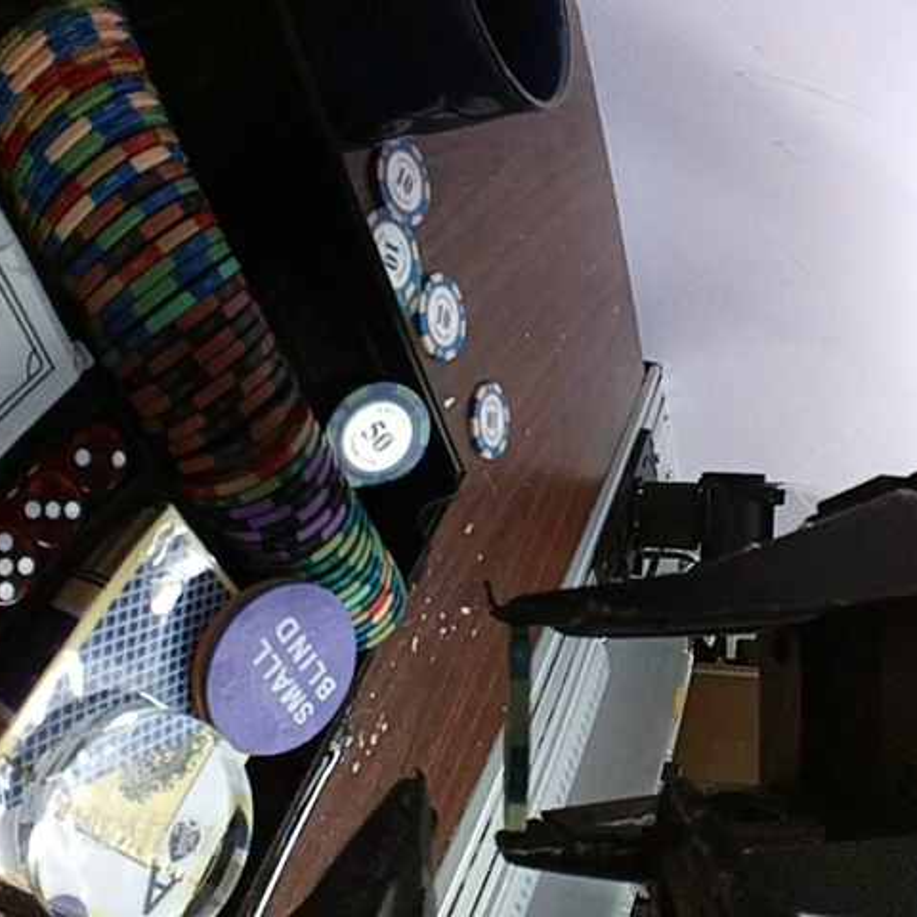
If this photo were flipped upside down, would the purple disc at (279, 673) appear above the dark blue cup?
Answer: Yes
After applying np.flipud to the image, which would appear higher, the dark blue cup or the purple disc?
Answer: The purple disc
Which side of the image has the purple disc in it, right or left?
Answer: Left
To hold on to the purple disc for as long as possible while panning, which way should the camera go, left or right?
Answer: Left
